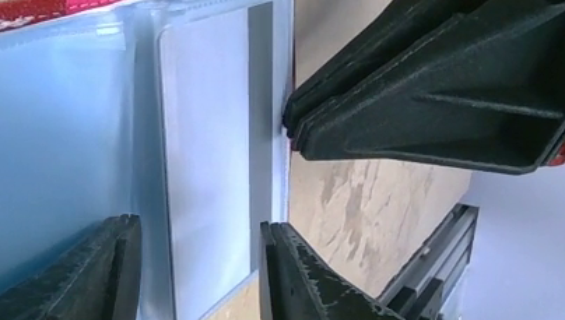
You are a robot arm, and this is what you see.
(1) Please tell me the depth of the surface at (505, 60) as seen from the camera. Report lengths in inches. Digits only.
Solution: 7.3
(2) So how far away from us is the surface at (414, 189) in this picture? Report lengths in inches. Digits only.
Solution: 18.0
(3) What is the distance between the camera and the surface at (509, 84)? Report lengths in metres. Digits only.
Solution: 0.192
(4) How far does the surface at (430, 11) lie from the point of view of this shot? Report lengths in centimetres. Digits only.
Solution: 18.1
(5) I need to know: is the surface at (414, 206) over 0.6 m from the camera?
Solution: Nope
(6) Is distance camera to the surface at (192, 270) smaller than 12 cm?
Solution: Nope
